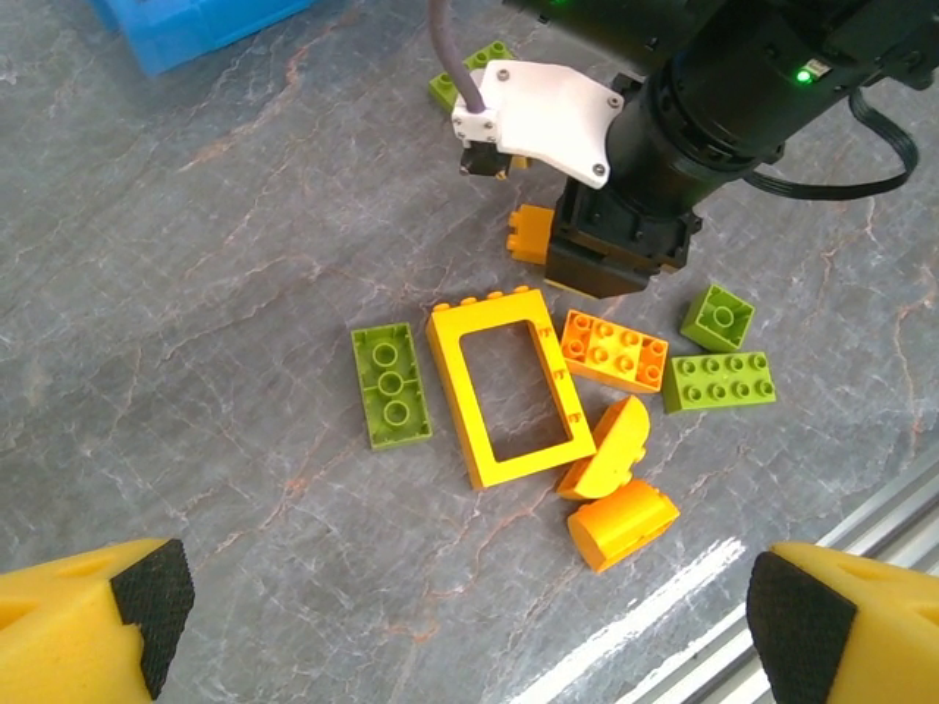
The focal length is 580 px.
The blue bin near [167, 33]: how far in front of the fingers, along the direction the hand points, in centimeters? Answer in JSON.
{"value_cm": 29.1}
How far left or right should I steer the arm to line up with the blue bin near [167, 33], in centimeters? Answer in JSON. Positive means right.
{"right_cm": -16.9}
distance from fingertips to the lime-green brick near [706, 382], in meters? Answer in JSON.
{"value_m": 0.288}
